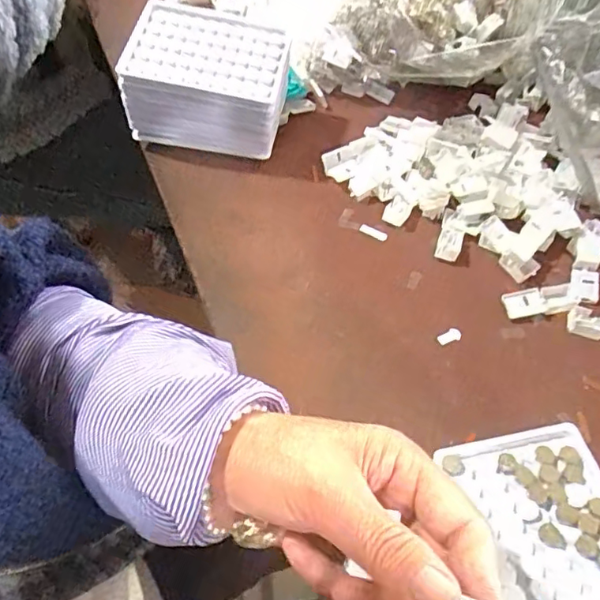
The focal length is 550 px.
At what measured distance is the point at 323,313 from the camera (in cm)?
41.9

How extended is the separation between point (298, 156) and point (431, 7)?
17.3 cm

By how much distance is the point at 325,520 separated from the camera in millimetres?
217

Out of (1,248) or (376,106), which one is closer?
(1,248)

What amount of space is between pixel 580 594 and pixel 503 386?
132mm

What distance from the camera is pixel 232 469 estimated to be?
0.237m

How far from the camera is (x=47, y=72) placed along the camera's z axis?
759 millimetres

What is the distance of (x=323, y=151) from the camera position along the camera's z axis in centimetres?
50.7

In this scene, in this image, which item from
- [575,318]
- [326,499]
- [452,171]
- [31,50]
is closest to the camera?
[326,499]

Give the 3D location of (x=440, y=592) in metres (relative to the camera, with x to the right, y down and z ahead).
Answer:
(0.047, 0.099, 0.189)

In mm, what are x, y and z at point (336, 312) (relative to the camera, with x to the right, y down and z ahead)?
(28, 9, 419)

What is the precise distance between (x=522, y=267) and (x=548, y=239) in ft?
0.118

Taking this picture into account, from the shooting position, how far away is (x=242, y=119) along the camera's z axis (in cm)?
46.3

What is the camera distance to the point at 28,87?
0.751 m

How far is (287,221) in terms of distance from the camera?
0.481 metres

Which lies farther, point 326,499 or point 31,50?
point 31,50

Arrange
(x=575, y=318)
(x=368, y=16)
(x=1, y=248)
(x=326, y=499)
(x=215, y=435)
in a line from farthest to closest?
1. (x=368, y=16)
2. (x=575, y=318)
3. (x=1, y=248)
4. (x=215, y=435)
5. (x=326, y=499)

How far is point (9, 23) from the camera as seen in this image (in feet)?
1.917

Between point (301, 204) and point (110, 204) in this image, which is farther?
point (110, 204)

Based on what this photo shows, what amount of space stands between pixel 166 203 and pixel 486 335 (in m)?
0.287

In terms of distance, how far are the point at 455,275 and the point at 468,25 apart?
0.835 ft

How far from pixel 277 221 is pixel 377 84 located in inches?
7.66

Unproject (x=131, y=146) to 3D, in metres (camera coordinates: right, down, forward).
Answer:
(-0.254, -0.231, 0.822)
